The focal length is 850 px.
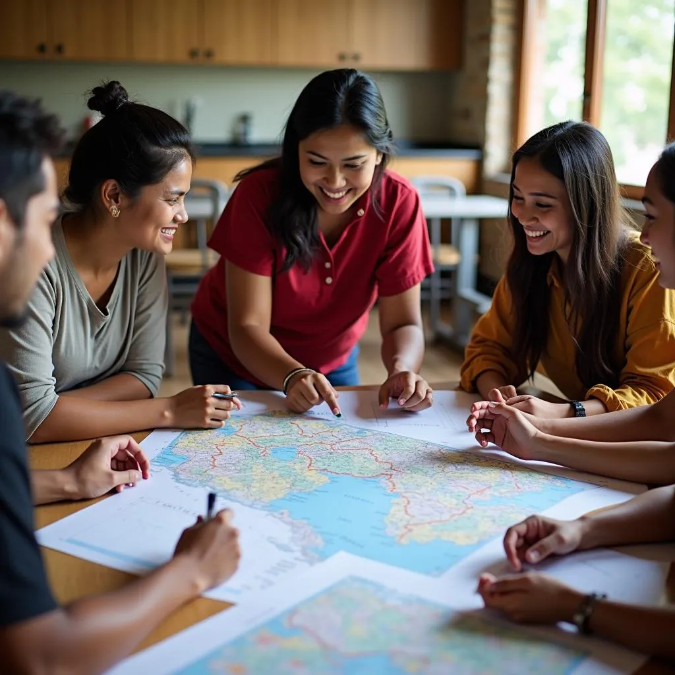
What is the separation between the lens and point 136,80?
6.04m

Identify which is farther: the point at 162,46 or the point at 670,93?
the point at 162,46

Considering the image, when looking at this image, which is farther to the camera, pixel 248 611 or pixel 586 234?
pixel 586 234

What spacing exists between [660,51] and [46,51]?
3.80 metres

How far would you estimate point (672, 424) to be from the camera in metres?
1.49

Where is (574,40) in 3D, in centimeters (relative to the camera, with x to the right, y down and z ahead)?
(148, -185, 528)

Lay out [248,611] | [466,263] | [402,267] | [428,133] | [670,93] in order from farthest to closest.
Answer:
[428,133]
[466,263]
[670,93]
[402,267]
[248,611]

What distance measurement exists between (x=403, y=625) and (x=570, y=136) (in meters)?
1.13

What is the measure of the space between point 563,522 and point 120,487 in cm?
66

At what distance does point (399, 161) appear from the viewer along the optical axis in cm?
584

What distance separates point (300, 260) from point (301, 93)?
0.37m

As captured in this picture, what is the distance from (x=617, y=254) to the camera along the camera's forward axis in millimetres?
1736

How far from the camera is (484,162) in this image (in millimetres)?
5953

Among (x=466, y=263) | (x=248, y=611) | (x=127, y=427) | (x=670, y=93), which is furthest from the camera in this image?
(x=466, y=263)

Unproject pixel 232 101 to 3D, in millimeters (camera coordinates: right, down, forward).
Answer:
(-768, -1725, 6188)

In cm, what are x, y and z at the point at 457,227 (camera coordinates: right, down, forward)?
(73, -67, 514)

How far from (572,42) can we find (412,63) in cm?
123

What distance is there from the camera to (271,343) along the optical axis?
190 cm

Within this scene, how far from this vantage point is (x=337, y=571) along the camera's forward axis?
1.06 m

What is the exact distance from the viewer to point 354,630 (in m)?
0.93

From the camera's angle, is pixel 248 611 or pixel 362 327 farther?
pixel 362 327

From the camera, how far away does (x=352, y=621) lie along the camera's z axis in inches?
37.4

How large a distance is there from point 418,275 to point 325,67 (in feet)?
14.6
